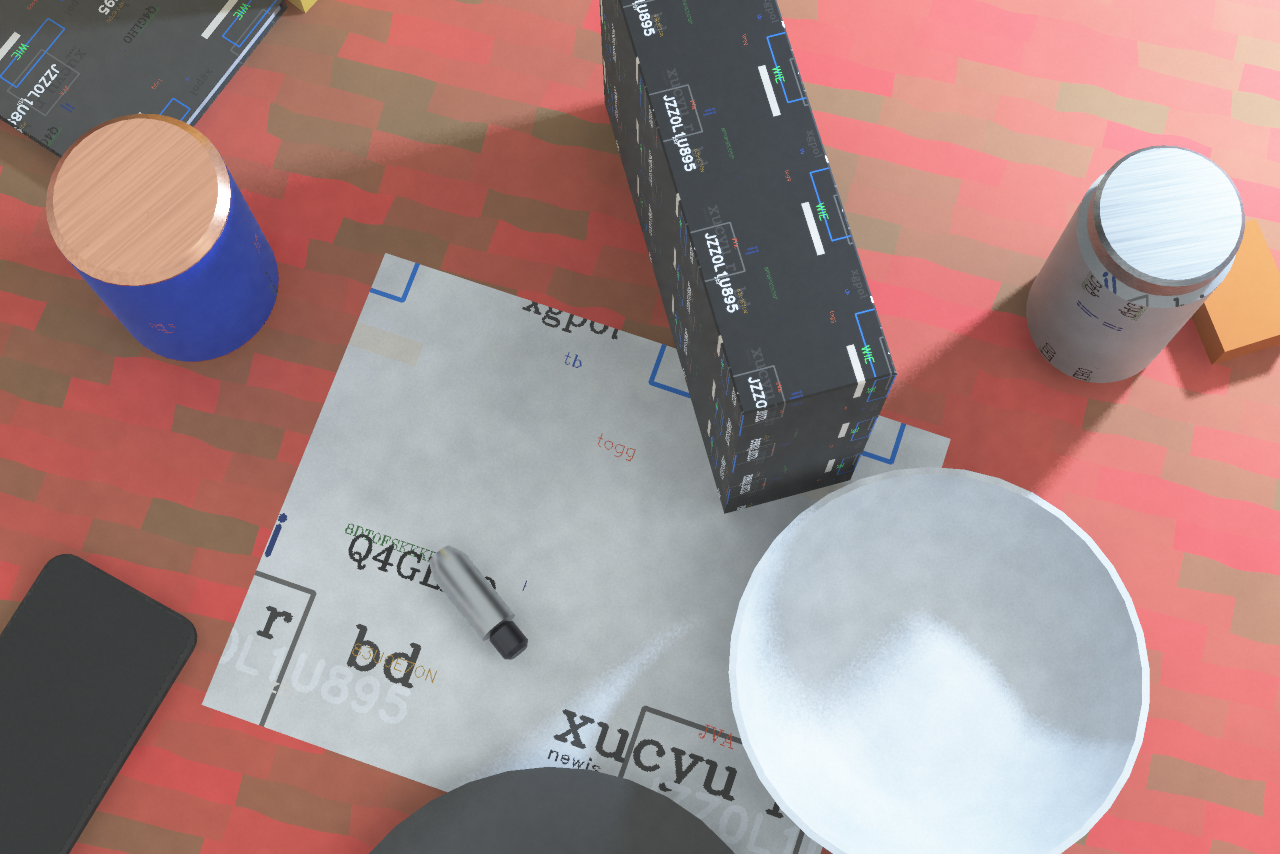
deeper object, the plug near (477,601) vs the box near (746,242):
plug
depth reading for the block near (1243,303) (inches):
32.6
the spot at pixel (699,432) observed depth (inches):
32.8
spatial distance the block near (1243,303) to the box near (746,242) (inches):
10.6
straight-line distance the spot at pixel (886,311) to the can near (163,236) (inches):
12.6
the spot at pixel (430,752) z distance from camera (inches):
31.4
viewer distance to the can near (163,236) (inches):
29.2
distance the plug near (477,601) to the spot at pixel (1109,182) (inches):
12.2
